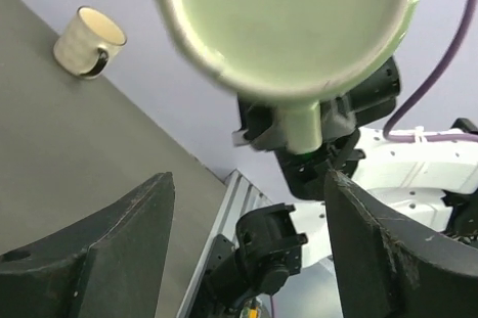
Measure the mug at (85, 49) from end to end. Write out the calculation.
Physical span ≈ 11.6 cm
Endpoints: (69, 72), (108, 17)
Span in pixels = √((108 − 69)² + (72 − 17)²) = 67 px
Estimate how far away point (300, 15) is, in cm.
12.0
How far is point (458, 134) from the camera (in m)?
0.458
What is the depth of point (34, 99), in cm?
54.6
